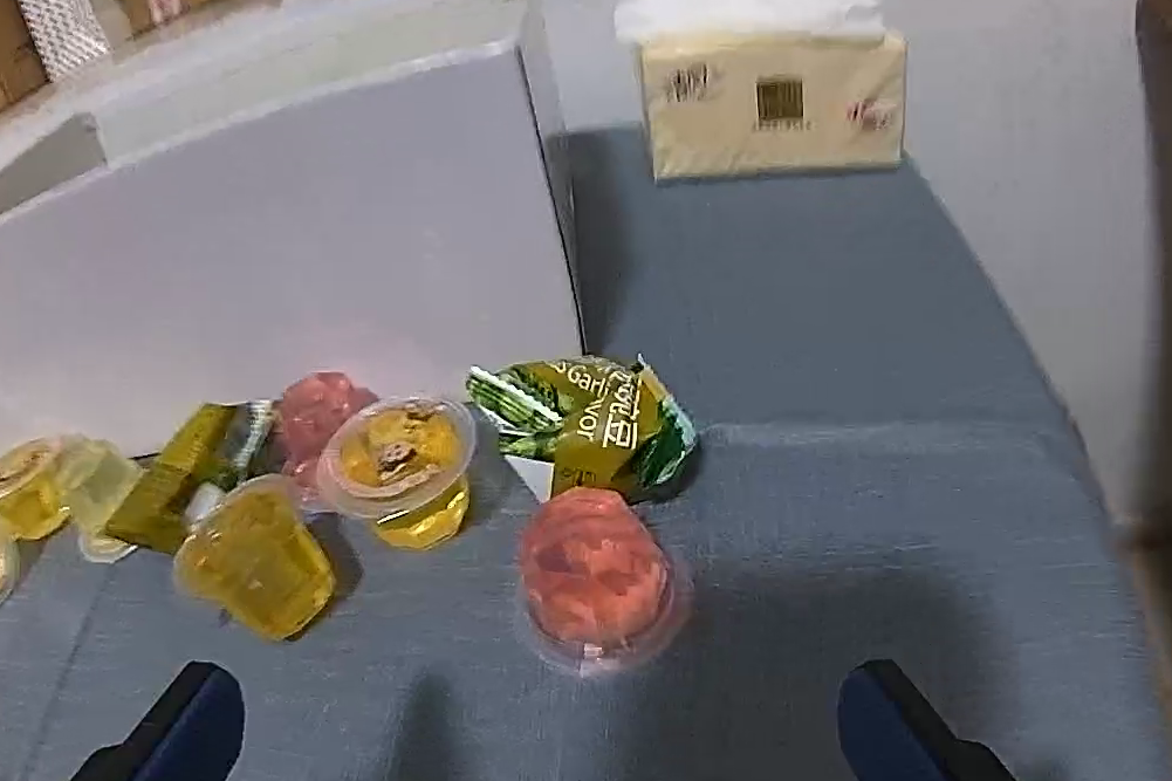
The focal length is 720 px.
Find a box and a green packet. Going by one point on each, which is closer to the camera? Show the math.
Box: at (724, 103), depth ≈ 30.6 cm
Green packet: at (607, 426), depth ≈ 18.6 cm
Depths: 18.6 < 30.6
Closer to the camera: green packet
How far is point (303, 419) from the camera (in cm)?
22.5
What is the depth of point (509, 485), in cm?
22.2
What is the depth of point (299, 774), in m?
0.167
